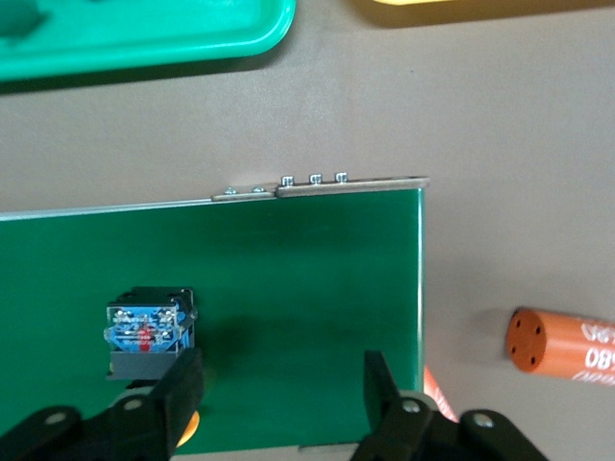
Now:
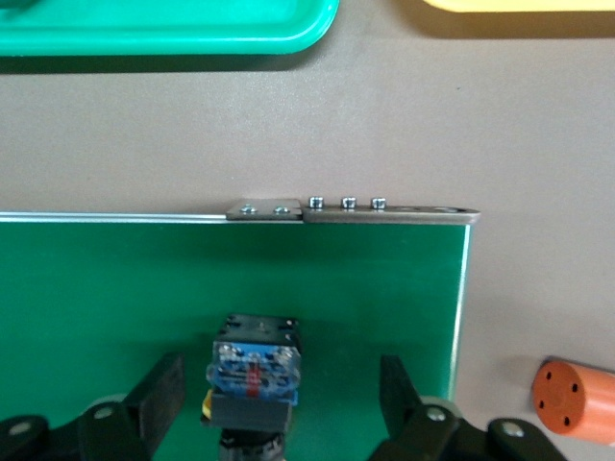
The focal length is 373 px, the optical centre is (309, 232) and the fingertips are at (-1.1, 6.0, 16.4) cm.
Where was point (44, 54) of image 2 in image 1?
[46, 74]
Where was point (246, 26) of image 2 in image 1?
[218, 33]
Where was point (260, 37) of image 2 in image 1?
[230, 43]
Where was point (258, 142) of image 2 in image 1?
[238, 135]
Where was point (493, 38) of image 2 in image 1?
[438, 24]
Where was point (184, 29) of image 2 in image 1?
[164, 41]
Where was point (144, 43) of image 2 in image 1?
[130, 57]
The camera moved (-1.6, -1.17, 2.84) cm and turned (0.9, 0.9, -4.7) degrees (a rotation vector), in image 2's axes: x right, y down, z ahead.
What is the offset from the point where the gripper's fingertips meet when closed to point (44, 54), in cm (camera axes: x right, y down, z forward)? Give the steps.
Match in image 1: (46, 74)
Lens distortion: small
Corrected for the turn = (46, 74) rotated by (-0.9, -0.9, 4.7) degrees = (53, 58)
Disparity in x = 53 − 44 = 9 px, too small to triangulate
Depth ≈ 19.0 cm
Right of the camera ≈ -13.7 cm
Down from the camera ≈ -9.2 cm
Offset = (right, down, depth) − fingertips = (-13.7, -9.2, 19.0) − (-1.1, 6.0, 16.4) = (-12.6, -15.2, 2.6) cm
Would the fingertips close on that exact spot? no
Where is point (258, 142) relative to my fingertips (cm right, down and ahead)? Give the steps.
Match in image 1: (238, 135)
Lens distortion: small
Corrected for the turn = (238, 135) rotated by (-0.9, -0.9, 4.7) degrees = (240, 135)
Disparity in x = 240 − 258 = -18 px
Pixels from centre = 240 − 309 = -69 px
Depth = (focal length × move right − pixels from centre × move ahead) / disparity = (373 × (-1.6) − (-69) × 2.84) / (-18) = (-596.8 − (-195.96)) / (-18) = -400.84 / (-18) = 22.3 cm
Right of the camera = (x − centre x) × depth / focal length = (258 − 309) × 22.3 / 373 = -3.0 cm
Down from the camera = (y − centre y) × depth / focal length = (142 − 232) × 22.3 / 373 = -5.4 cm
Offset = (right, down, depth) − fingertips = (-3.0, -5.4, 22.3) − (-1.1, 6.0, 16.4) = (-1.9, -11.4, 5.9) cm
Would the fingertips close on that exact spot? no
